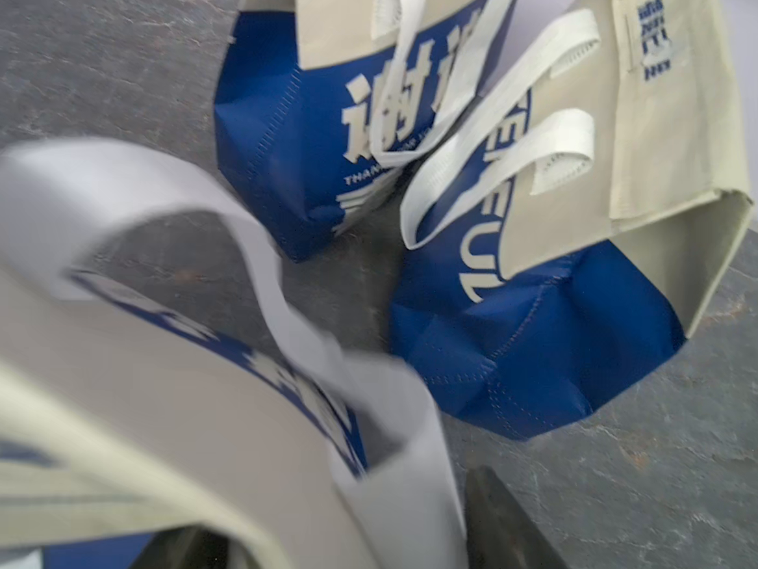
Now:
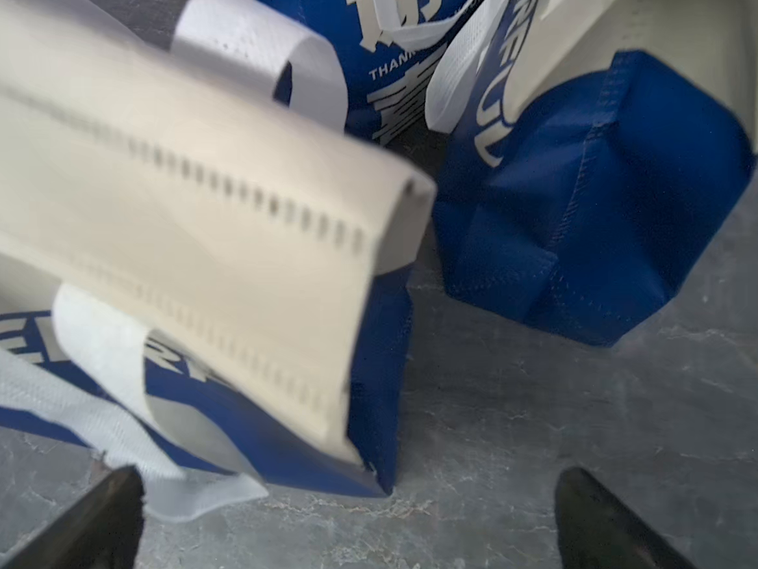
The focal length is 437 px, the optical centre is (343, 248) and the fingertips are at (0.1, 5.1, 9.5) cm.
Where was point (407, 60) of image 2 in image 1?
[377, 172]
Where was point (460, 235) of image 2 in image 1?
[414, 335]
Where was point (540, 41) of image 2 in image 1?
[535, 223]
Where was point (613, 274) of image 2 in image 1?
[547, 390]
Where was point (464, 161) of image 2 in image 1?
[441, 286]
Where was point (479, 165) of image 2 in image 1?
[459, 295]
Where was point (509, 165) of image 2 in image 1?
[485, 302]
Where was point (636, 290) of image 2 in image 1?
[563, 404]
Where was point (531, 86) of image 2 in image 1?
[532, 262]
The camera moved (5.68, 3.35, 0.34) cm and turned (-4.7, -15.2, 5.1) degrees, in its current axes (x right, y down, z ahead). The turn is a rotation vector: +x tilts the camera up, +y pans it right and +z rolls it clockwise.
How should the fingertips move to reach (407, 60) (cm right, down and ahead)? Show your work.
Same point in image 1: (377, 172)
Lens distortion: small
With the camera's turn undone = (377, 172) rotated by (4.7, 15.2, -5.1) degrees = (491, 120)
Parallax in x = 491 − 407 = 84 px
Pixels from centre = 491 − 343 = 148 px
Depth = (focal length × move right − pixels from centre × move ahead) ÷ parallax = (437 × 5.68 − 148 × 0.34) ÷ 84 = (2482.16 − 50.32) ÷ 84 = 2431.84 ÷ 84 = 29.0 cm
Right of the camera ≈ 4.2 cm
Down from the camera ≈ -11.5 cm
Offset = (right, down, depth) − fingertips = (4.2, -11.5, 29.0) − (0.1, 5.1, 9.5) = (4.1, -16.6, 19.5) cm
Would the fingertips close on that exact spot? no
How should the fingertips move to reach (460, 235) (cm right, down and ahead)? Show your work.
Same point in image 1: (414, 335)
Lens distortion: small
With the camera's turn undone = (414, 335) rotated by (4.7, 15.2, -5.1) degrees = (546, 291)
Parallax in x = 546 − 460 = 86 px
Pixels from centre = 546 − 343 = 203 px
Depth = (focal length × move right − pixels from centre × move ahead) ÷ parallax = (437 × 5.68 − 203 × 0.34) ÷ 86 = (2482.16 − 69.02) ÷ 86 = 2413.14 ÷ 86 = 28.1 cm
Right of the camera = (x − centre x) × depth ÷ focal length = (460 − 343) × 28.1 ÷ 437 = 7.5 cm
Down from the camera = (y − centre y) × depth ÷ focal length = (235 − 248) × 28.1 ÷ 437 = -0.8 cm
Offset = (right, down, depth) − fingertips = (7.5, -0.8, 28.1) − (0.1, 5.1, 9.5) = (7.4, -5.9, 18.6) cm
Would the fingertips close on that exact spot? no
